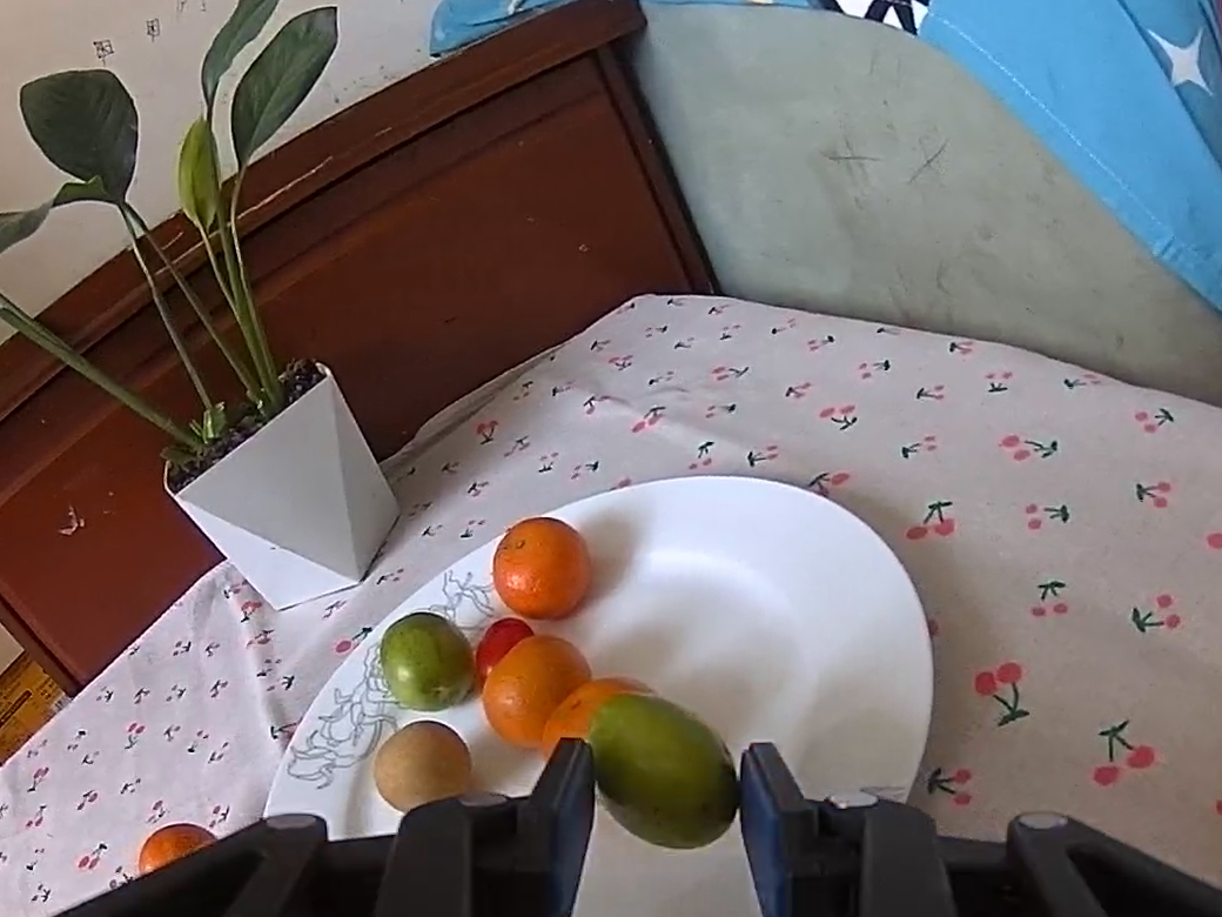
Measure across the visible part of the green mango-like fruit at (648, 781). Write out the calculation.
Physical size: about 2.0 cm
Edge pixels: (617, 813), (705, 725)
Size in pixels = sqrt((705 - 617)^2 + (813 - 725)^2) = 124 px
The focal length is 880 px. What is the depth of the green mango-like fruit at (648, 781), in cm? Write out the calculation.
Distance from the camera = focal length * physical size / size in pixels = 880 * 2.0 / 124 = 14.2 cm
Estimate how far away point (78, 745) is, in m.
0.371
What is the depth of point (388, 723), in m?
0.276
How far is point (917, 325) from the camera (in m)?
0.406
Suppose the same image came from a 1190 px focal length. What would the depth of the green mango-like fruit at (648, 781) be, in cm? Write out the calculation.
Distance from the camera = focal length * physical size / size in pixels = 1190 * 2.0 / 124 = 19.2 cm
